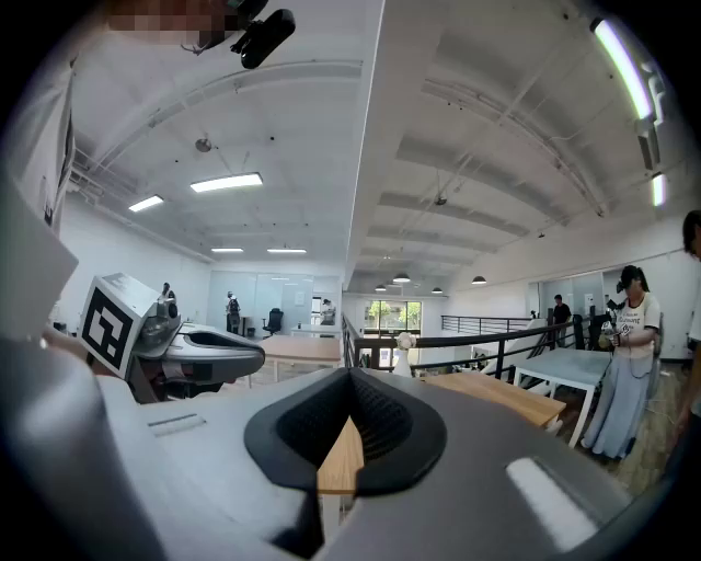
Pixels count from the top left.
<question>Please tell me the depth of the spot at pixel <415, 261> as seen from the camera.</question>
<answer>Maybe 21.3 ft.</answer>
<question>What's the depth to the spot at pixel <391, 273>?</question>
<answer>Close to 22.8 ft.</answer>
<question>camera to the spot at pixel <481, 196> distance pls</question>
<answer>Close to 9.5 ft.</answer>
<question>the depth at the spot at pixel <479, 215>?</question>
<answer>The spot at pixel <479, 215> sits about 11.9 ft away.</answer>
<question>what is distance of the spot at pixel <475, 174> to the camera</question>
<answer>Depth: 7.2 ft.</answer>
<question>Relative to the camera, is the spot at pixel <249, 147> farther off than the spot at pixel <248, 318>?</question>
<answer>Nope.</answer>
